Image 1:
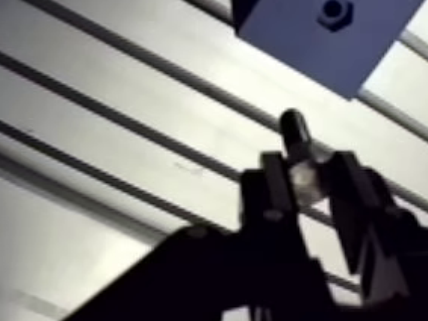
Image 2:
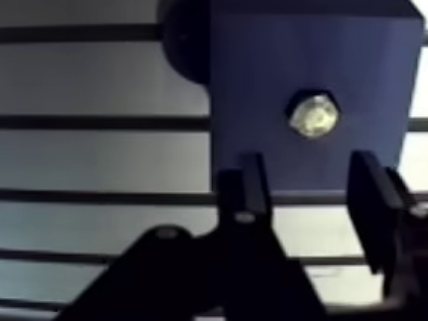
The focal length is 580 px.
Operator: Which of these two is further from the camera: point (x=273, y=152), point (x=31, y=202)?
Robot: point (x=31, y=202)
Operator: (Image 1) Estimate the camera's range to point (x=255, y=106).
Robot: 39.3 centimetres
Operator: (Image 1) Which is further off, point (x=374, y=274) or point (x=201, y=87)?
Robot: point (x=201, y=87)
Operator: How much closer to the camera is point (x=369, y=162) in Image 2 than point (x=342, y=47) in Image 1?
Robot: 12.8 centimetres
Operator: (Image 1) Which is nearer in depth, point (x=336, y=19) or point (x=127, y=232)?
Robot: point (x=336, y=19)
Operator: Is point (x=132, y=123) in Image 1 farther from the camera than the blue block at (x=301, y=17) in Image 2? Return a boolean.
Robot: true
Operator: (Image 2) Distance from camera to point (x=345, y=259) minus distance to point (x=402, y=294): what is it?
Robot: 23.5 centimetres
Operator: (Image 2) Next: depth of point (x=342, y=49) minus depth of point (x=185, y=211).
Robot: -13.3 centimetres
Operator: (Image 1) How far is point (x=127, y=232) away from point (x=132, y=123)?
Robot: 8.9 centimetres
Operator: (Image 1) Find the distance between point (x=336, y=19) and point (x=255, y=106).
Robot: 11.4 centimetres
